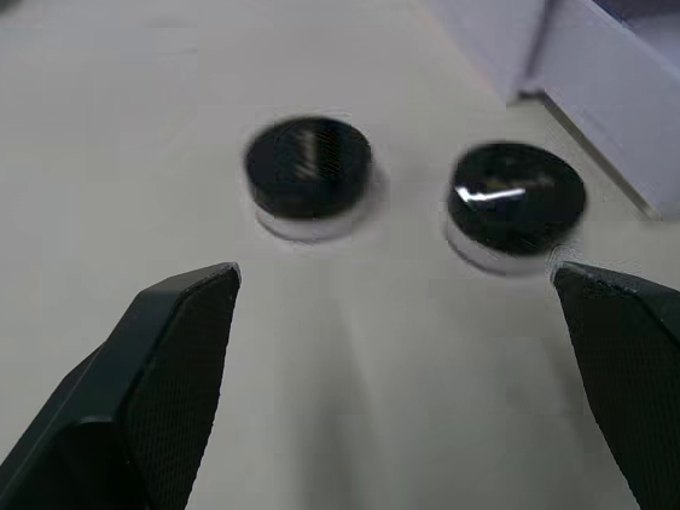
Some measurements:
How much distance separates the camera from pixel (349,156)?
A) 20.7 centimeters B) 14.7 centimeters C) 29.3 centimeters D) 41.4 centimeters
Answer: A
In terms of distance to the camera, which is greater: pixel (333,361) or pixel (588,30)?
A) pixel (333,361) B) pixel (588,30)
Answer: B
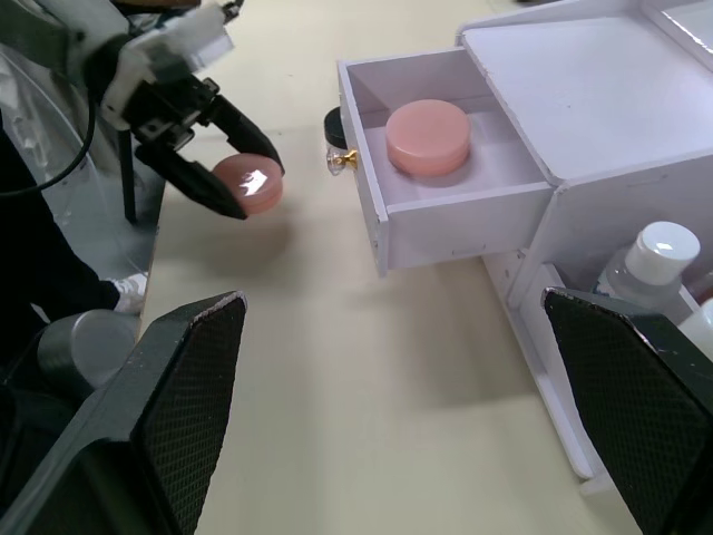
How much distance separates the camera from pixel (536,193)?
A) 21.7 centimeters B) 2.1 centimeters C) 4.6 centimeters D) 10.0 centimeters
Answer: A
